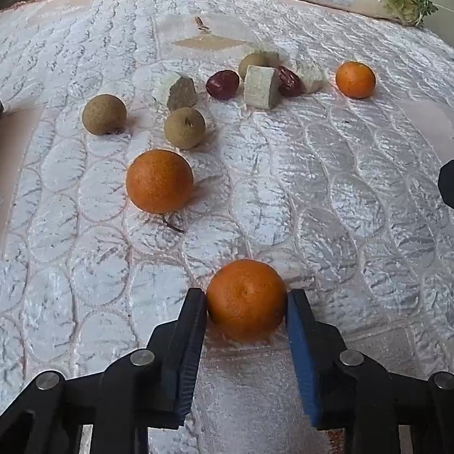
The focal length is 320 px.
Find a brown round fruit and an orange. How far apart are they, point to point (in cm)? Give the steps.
Brown round fruit: at (106, 113), depth ≈ 17.1 cm
Orange: at (246, 292), depth ≈ 11.4 cm
Difference in the image plane ≈ 12.4 cm
Depth difference = 17.1 - 11.4 = 5.7 cm
Straight-line distance = √(difference in the image plane² + depth difference²) = √(12.4² + 5.7²) = 13.6 cm
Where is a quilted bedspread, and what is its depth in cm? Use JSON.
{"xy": [321, 187], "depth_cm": 17.7}
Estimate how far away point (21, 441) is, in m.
0.048
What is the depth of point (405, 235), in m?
0.165
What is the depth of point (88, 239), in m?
0.143
